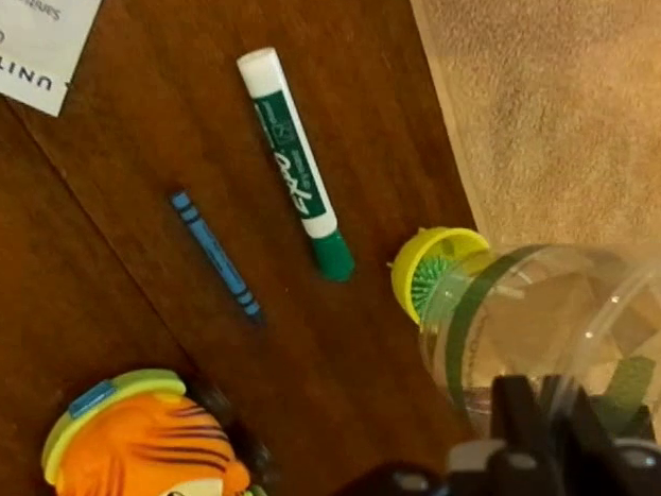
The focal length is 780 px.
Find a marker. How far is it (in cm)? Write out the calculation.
Location: (260, 66)
Endpoints: (253, 51), (345, 281)
Span in pixels = sqrt((345 - 253)^2 + (281 - 51)^2) = 248 px
Actual span ≈ 12.1 cm
Depth = focal length * actual span / span in pixels = 780 * 12.1 / 248 = 38.1 cm
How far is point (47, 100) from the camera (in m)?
0.321
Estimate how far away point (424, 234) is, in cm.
42.3
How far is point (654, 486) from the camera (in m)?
0.120
